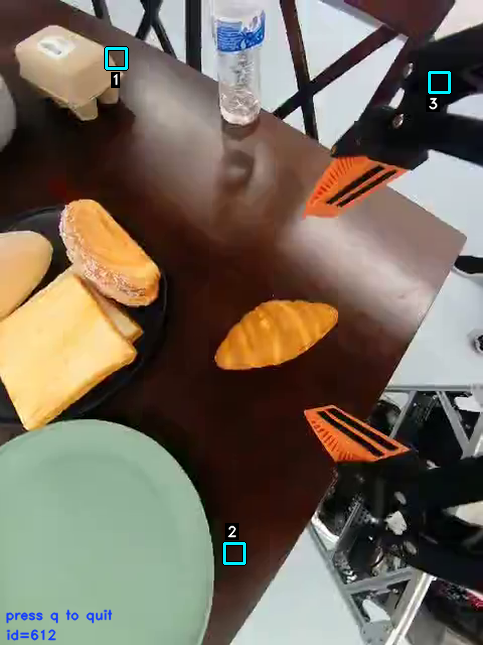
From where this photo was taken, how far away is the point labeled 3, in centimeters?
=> 9.4 centimeters
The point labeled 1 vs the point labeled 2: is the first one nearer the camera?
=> No
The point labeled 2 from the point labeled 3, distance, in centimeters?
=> 36.2 centimeters
